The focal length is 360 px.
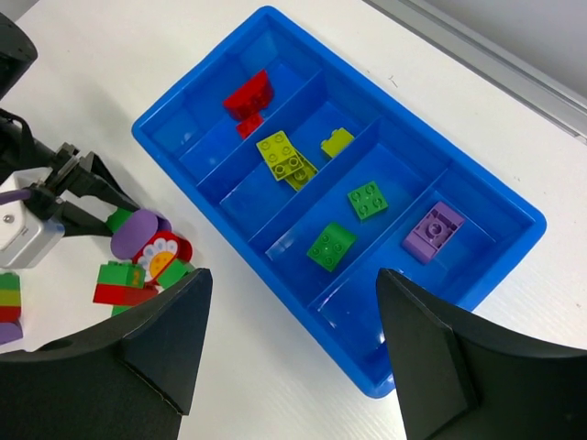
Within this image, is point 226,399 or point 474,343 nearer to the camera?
point 474,343

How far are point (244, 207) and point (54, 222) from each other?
0.189m

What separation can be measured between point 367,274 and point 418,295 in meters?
0.265

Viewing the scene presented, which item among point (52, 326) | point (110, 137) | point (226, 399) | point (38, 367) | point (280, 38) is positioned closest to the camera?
point (38, 367)

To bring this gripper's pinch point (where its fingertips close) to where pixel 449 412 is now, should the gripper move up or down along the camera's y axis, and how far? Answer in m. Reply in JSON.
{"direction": "down", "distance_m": 0.021}

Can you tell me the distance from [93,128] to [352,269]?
393 millimetres

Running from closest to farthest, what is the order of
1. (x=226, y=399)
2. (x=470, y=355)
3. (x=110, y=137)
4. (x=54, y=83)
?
(x=470, y=355) < (x=226, y=399) < (x=110, y=137) < (x=54, y=83)

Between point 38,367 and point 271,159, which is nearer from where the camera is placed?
point 38,367

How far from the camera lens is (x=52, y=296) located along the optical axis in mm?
428

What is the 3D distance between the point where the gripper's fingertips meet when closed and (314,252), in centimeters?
21.7

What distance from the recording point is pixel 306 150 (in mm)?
415

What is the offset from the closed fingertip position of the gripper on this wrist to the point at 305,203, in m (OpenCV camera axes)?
(0.009, -0.044, 0.226)

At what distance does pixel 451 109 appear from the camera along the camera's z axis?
15.96 inches

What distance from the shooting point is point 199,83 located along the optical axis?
0.380 m

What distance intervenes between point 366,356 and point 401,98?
0.946 feet

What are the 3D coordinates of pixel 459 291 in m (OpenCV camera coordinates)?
(0.136, 0.058, 0.306)

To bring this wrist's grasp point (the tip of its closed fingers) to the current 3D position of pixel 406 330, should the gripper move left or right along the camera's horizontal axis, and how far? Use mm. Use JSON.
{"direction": "right", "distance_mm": 36}

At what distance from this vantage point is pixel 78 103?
0.494 m

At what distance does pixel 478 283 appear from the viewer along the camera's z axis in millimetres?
280

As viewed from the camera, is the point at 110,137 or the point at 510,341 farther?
the point at 110,137

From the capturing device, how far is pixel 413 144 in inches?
13.42

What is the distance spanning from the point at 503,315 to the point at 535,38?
312 millimetres

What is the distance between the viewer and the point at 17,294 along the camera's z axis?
432mm

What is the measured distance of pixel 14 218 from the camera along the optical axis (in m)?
0.243

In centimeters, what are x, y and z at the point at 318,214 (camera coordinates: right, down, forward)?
(2.0, -1.1, 39.4)

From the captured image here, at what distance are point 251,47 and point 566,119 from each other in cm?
35.4

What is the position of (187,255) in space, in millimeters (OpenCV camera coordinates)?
(-123, 34, 394)
